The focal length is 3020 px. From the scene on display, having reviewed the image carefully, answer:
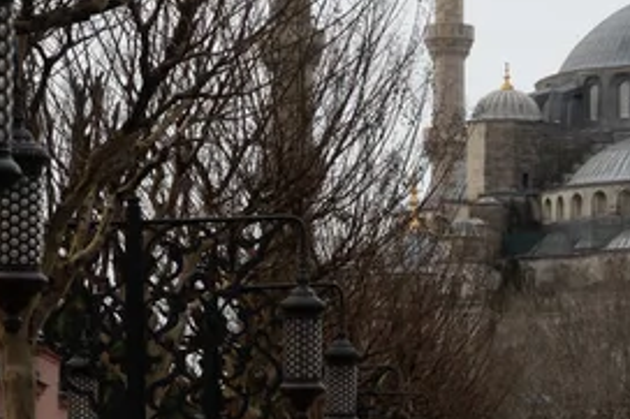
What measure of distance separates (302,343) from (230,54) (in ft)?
5.43

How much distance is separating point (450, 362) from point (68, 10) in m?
23.2

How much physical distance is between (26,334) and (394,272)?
15979mm

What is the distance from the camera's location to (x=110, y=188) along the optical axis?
1449 cm

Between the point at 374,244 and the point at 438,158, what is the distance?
4.90 meters

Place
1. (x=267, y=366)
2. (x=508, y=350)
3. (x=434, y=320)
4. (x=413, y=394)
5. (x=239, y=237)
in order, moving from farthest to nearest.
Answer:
1. (x=508, y=350)
2. (x=434, y=320)
3. (x=413, y=394)
4. (x=267, y=366)
5. (x=239, y=237)

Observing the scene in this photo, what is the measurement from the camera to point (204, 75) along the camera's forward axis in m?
13.2

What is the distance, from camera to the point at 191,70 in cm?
1598

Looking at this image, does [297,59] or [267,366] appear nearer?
[297,59]

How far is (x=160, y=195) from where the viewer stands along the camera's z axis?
65.1 ft

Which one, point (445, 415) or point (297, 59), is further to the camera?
point (445, 415)

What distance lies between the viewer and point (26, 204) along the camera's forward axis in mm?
9581

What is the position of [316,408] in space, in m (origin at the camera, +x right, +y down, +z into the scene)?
(0.01, 1.55, 23.48)

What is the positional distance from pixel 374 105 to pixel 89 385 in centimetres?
643

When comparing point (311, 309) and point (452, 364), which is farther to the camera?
point (452, 364)

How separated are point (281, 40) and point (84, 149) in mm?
3282

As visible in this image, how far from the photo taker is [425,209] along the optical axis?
88.5 ft

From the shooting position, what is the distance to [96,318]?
46.8 ft

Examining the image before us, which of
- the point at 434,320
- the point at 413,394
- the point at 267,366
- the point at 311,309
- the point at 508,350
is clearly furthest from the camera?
the point at 508,350

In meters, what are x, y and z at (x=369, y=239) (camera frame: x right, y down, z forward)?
(0.41, 0.23, 23.03)

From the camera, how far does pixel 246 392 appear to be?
1603 cm

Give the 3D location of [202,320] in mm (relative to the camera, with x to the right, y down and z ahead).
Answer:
(-574, 568, 15431)

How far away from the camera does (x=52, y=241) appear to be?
12641mm
